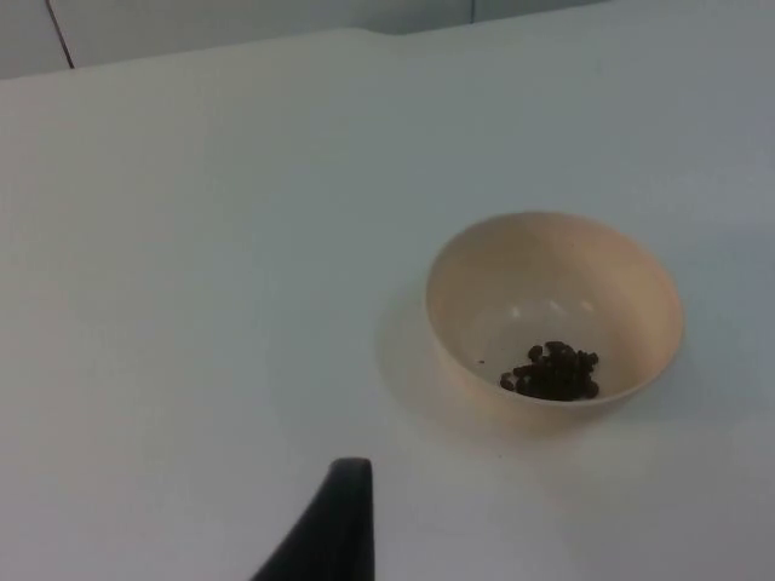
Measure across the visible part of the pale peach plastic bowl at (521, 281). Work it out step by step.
Actual size ≈ 14.5 cm
Edge pixels: (428, 309), (682, 309)
Size in pixels = 682 - 428 = 254 px
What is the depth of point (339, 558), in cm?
10.4
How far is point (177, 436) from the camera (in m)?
0.446
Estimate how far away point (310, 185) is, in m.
0.593
